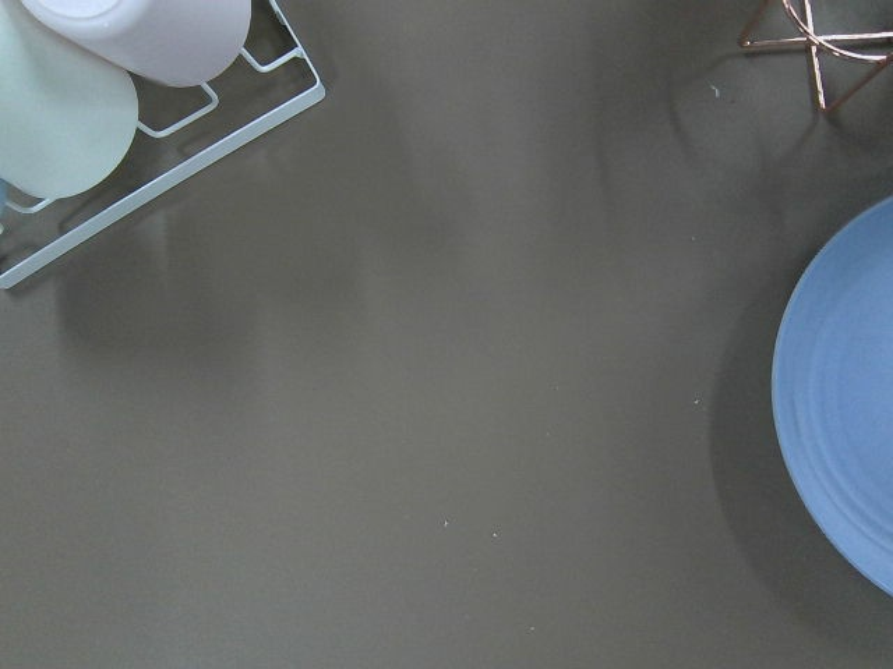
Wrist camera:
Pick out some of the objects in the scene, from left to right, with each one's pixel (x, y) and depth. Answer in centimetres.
white cup: [69, 116]; 26.9 cm
white cup: [168, 42]; 26.4 cm
white dish rack: [274, 67]; 38.1 cm
blue plate: [832, 390]; 34.5 cm
copper wire stand: [840, 45]; 36.8 cm

